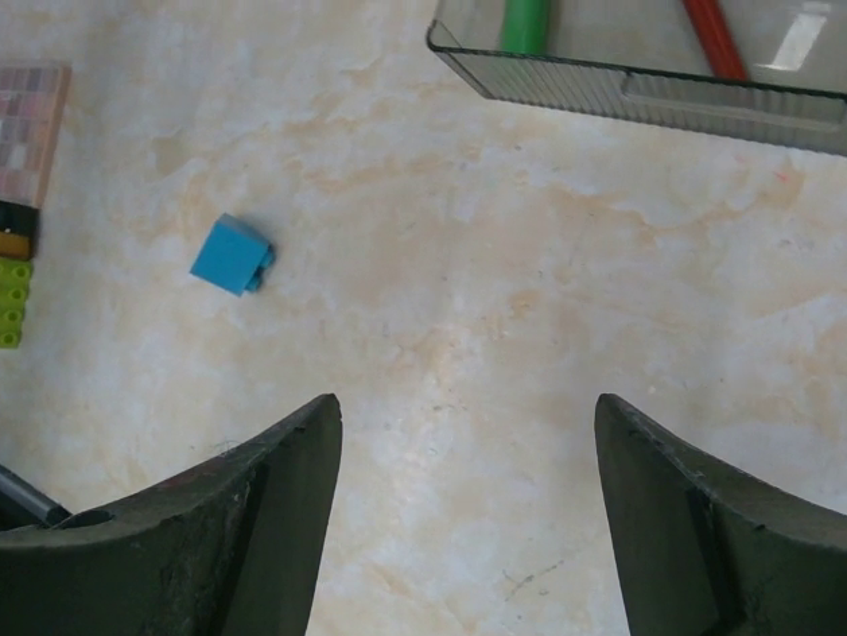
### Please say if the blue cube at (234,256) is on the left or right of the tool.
Left.

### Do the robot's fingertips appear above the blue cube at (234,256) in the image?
No.

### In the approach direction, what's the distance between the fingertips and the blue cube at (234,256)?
5.8 in.

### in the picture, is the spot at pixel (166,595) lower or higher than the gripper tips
Lower.

